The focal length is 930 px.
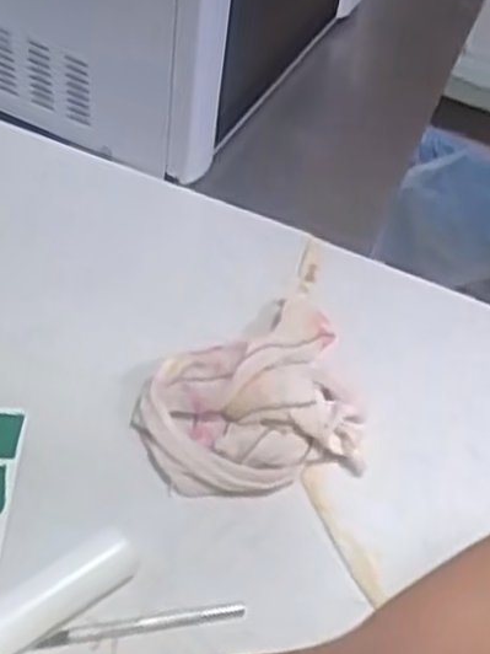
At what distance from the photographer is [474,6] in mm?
1093

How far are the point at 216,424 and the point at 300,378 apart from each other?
71 mm

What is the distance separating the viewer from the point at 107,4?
0.748 m

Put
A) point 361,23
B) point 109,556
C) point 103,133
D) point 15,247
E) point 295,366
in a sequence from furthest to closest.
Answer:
point 361,23
point 103,133
point 15,247
point 295,366
point 109,556

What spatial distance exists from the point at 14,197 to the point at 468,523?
1.505 ft

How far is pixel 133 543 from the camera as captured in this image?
634 mm

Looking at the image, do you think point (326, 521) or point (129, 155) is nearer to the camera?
point (326, 521)

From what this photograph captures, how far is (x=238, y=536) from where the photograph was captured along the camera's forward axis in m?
0.661

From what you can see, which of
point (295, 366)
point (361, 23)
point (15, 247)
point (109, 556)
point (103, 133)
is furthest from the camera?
point (361, 23)

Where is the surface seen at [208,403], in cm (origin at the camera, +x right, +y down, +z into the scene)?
(-2.8, 5.7, 70.3)

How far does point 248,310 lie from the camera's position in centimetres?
79.0

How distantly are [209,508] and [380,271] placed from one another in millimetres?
272

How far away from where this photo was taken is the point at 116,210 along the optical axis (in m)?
0.814

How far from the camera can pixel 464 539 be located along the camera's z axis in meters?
0.705

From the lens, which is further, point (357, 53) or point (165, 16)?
point (357, 53)

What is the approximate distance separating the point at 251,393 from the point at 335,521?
11.0 centimetres

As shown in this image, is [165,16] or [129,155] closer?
[165,16]

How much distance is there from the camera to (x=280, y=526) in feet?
2.208

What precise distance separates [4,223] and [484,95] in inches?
53.92

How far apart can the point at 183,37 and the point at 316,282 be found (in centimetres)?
23.5

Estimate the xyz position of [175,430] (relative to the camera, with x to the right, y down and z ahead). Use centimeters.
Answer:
(-5.2, 7.6, 68.9)

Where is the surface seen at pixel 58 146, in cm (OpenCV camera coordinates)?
(-18.3, -17.7, 89.7)

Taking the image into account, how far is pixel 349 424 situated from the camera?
700mm
